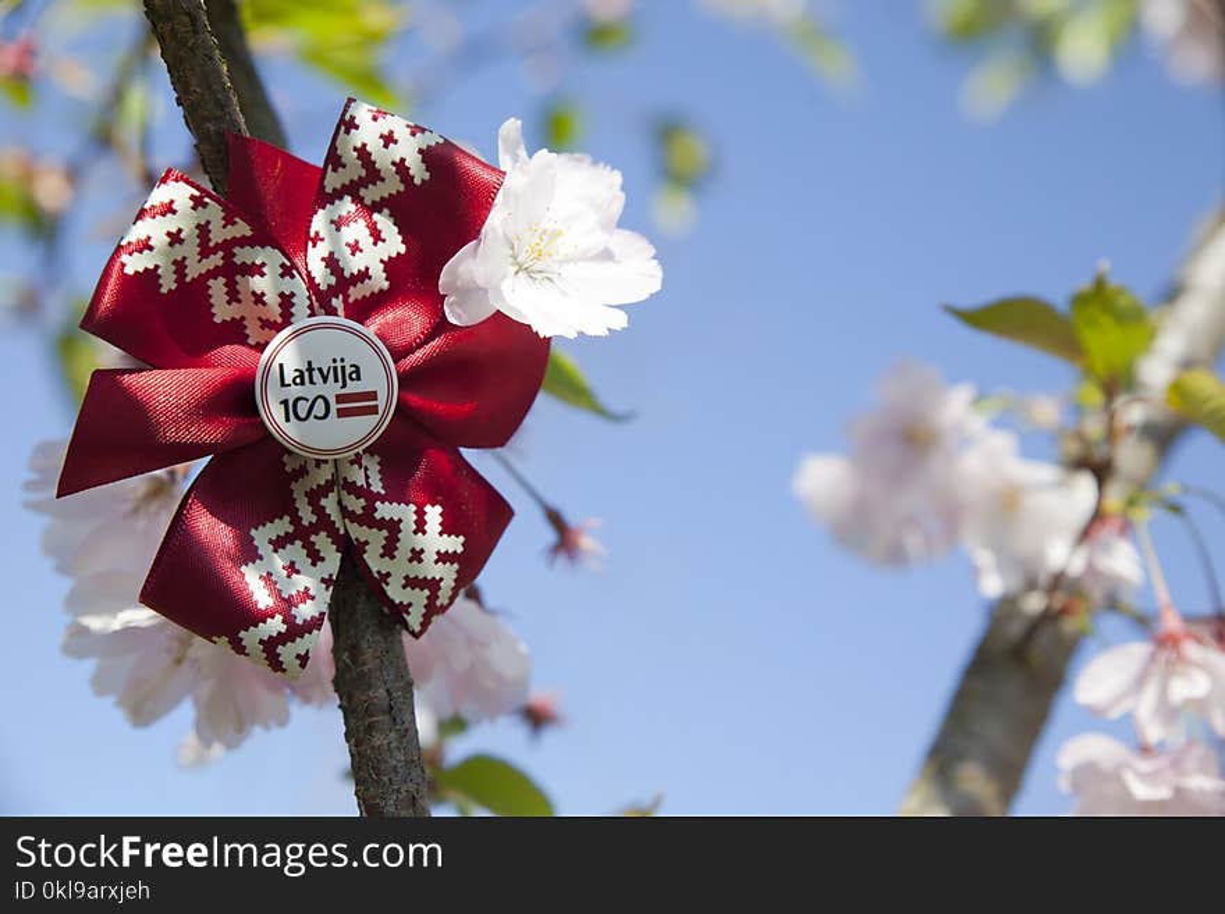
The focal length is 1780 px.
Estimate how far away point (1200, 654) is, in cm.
46.8
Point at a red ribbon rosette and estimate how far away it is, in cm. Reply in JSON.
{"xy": [242, 338], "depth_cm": 31.6}
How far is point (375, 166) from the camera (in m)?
0.321
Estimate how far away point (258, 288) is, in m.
0.314
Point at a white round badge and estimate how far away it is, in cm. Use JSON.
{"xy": [326, 387], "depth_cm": 30.7}
